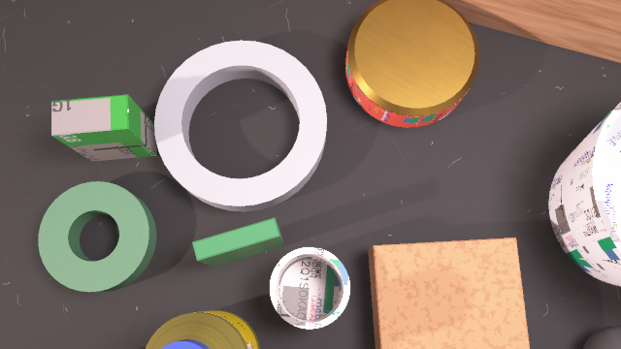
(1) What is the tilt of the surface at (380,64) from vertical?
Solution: About 90°
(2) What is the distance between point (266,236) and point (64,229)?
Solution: About 5 in
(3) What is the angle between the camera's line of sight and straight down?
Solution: About 12°
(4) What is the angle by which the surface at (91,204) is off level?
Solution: About 0°
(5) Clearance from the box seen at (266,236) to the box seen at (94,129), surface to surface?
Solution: About 3 in
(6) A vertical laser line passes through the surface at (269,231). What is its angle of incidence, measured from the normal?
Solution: About 0°
